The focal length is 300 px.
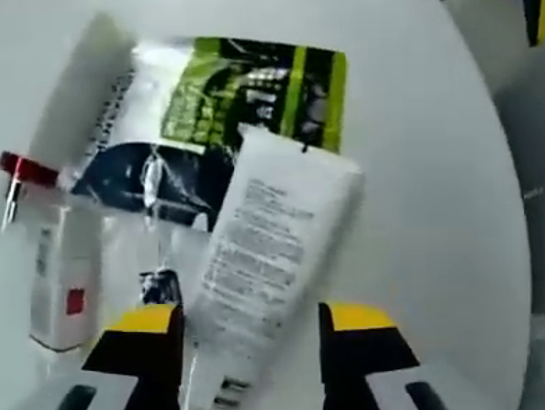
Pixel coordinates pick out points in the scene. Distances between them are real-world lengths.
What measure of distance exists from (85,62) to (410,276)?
22.6 cm

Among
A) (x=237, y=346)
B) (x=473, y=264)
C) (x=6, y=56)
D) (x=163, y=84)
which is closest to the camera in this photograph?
(x=237, y=346)

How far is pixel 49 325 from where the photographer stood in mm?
115

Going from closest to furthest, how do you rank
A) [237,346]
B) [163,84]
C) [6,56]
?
1. [237,346]
2. [163,84]
3. [6,56]

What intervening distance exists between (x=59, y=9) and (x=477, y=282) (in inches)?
15.99

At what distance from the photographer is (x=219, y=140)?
0.151 m

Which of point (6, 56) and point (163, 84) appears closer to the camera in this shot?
point (163, 84)

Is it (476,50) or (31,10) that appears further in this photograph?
(31,10)

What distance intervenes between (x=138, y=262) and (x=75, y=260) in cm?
3.6

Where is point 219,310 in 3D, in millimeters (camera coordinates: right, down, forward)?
(-21, 45, 117)

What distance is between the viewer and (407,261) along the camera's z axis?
0.463 feet

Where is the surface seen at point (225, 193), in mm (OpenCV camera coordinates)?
(-24, -6, 146)

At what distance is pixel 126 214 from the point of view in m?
0.147

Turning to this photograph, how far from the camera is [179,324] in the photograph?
95 mm

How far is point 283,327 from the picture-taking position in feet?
0.396

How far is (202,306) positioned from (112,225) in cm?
7.3

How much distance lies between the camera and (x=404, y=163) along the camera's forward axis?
14.9cm

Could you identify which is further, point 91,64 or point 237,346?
point 91,64

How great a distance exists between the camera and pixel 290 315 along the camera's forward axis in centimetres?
12.2

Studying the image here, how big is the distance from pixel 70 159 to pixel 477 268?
25.3 centimetres

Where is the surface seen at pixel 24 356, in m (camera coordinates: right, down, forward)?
(-0.172, 0.117, 0.135)

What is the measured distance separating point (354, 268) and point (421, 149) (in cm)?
7.5

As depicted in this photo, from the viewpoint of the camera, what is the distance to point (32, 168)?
12.6cm
